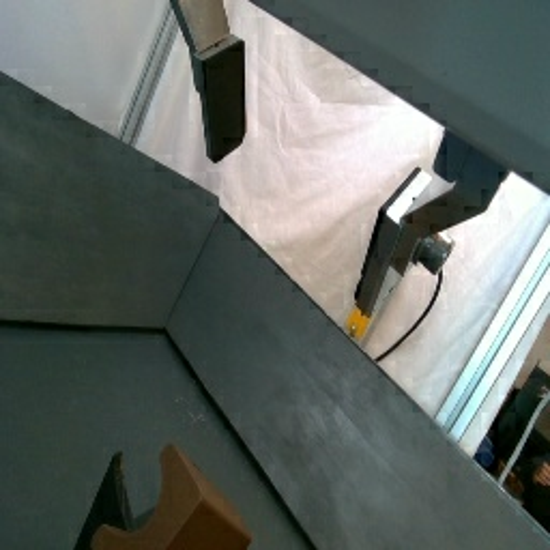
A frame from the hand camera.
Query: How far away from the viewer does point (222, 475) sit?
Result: 0.382m
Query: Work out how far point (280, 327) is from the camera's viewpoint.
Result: 0.523m
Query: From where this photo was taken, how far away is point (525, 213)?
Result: 0.504m
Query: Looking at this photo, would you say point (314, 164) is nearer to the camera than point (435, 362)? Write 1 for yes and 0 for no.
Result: 0
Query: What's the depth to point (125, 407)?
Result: 0.370m
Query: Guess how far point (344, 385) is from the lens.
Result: 0.474m
